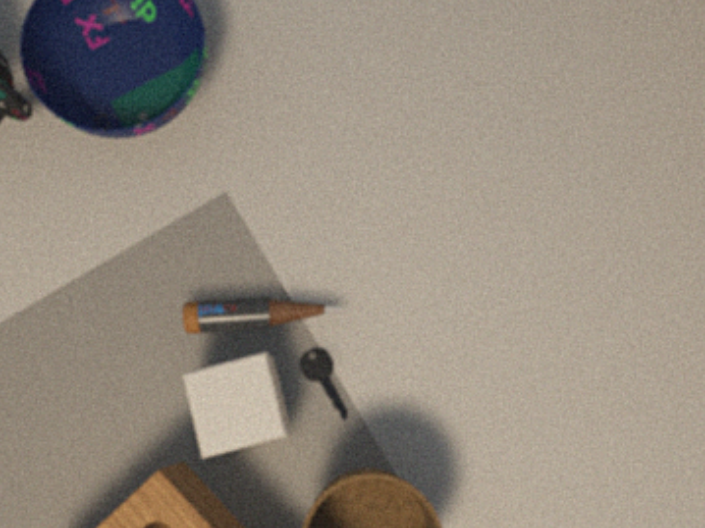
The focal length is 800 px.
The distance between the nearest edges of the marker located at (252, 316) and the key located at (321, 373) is 0.7 in.
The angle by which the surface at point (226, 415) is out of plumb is 90°.
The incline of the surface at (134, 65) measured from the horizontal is 0°.
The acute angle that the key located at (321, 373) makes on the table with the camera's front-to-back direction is 31°.
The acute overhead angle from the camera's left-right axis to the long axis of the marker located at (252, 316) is 4°.
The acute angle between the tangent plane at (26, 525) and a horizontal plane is 0°.
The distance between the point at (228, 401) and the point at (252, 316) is 2.1 in.
